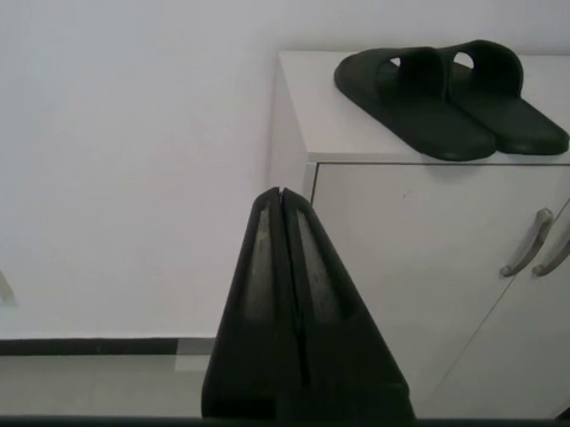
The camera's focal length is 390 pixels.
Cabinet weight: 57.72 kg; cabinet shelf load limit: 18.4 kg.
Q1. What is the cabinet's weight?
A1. 57.72 kg

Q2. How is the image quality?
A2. Slightly soft and grainy

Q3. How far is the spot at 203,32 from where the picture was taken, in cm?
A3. 45

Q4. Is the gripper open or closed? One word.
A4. Closed

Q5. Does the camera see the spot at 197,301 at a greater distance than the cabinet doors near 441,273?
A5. yep

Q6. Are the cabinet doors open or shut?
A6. The cabinet doors are shut.

